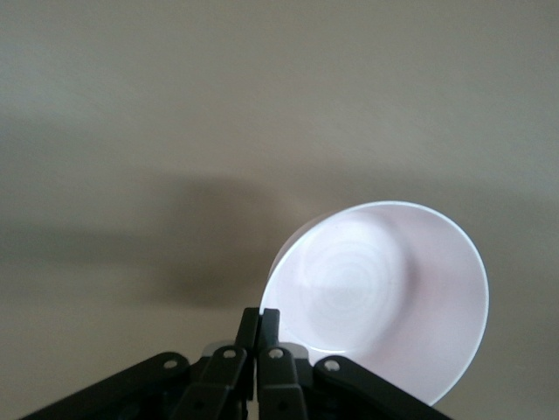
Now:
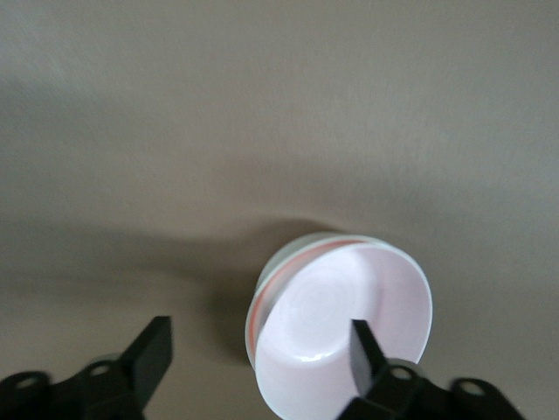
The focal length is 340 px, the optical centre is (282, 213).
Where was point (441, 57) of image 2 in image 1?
[435, 123]
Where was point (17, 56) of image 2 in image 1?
[165, 156]
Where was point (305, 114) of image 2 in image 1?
[346, 171]
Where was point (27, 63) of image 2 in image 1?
[170, 159]
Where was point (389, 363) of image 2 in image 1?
on the gripper
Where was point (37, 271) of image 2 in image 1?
[174, 294]
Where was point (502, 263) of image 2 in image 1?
[492, 260]
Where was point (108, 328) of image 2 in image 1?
[221, 330]
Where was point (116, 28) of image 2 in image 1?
[224, 131]
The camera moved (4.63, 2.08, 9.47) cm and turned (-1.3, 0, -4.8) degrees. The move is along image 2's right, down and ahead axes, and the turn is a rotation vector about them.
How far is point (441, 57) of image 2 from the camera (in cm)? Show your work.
Match in image 1: (435, 123)
Lens distortion: small
Without the rotation = (435, 123) rotated by (1.3, 0, 4.8) degrees = (443, 128)
Disparity in y = 128 - 57 = 71 px
Pixels from centre = 128 - 213 = -85 px
Depth = (focal length · move down - pixels from centre · move ahead) / disparity = (340 · 2.08 - (-85) · 9.47) / 71 = (707.2 - (-804.95)) / 71 = 1512.15 / 71 = 21.3 cm
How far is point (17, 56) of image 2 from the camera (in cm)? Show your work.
Match in image 1: (165, 156)
Lens distortion: small
Without the rotation = (165, 156) rotated by (1.3, 0, 4.8) degrees = (170, 138)
Disparity in x = 170 - 17 = 153 px
Pixels from centre = 170 - 282 = -112 px
Depth = (focal length · move right - pixels from centre · move ahead) / disparity = (340 · 4.63 - (-112) · 9.47) / 153 = (1574.2 - (-1060.64)) / 153 = 2634.84 / 153 = 17.2 cm
